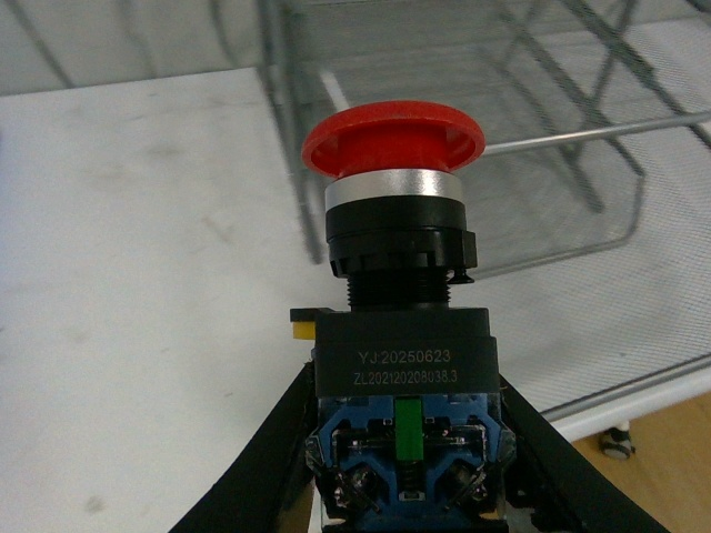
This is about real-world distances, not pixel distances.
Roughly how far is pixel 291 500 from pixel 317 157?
60mm

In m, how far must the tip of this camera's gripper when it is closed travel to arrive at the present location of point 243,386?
0.241

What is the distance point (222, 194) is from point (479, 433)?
15.10 inches

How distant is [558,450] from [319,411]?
0.040 metres

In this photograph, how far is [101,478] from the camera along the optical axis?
28.1cm

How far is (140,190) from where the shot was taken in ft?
1.348

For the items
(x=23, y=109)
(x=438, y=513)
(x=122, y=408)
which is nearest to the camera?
(x=438, y=513)

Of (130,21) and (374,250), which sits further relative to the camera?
(130,21)

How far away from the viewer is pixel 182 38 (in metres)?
0.461

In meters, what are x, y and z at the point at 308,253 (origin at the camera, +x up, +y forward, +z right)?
(0.017, 0.381, -0.040)

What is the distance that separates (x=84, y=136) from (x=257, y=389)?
0.327 metres

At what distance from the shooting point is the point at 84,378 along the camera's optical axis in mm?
315

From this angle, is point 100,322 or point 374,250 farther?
point 100,322

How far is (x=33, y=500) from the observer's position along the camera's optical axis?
0.272 m

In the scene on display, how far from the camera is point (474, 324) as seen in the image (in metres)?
0.075

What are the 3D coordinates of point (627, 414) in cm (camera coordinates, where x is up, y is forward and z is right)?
(-10.2, 31.8, 19.7)

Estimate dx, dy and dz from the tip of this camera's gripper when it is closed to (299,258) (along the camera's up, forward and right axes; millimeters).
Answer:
(34, 277, -56)

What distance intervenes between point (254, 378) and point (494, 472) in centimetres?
27.0

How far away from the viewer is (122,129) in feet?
1.488

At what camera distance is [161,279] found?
14.23 inches

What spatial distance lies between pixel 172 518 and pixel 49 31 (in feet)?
1.463

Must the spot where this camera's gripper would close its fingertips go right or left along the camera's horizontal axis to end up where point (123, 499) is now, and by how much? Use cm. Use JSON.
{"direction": "left", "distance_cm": 15.4}

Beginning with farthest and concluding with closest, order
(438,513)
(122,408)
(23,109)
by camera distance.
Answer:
(23,109) > (122,408) > (438,513)

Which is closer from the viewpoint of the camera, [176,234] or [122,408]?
[122,408]

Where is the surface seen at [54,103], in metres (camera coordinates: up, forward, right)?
(0.180, 0.466, -0.319)

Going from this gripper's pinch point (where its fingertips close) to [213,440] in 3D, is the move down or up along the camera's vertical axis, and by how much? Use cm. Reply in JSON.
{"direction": "down", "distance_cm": 9.1}

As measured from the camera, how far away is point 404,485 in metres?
0.072
